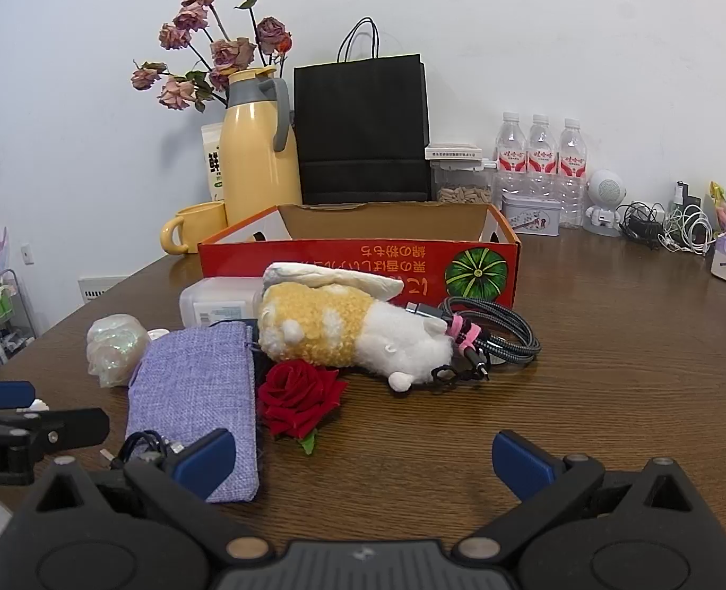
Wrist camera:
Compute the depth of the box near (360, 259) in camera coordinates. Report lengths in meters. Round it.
0.37m
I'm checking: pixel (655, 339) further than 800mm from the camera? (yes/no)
no
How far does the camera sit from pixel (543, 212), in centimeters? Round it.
65cm
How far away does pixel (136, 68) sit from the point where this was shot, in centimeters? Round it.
84cm
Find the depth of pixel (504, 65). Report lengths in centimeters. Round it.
67cm
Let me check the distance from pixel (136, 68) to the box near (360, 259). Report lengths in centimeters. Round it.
100cm
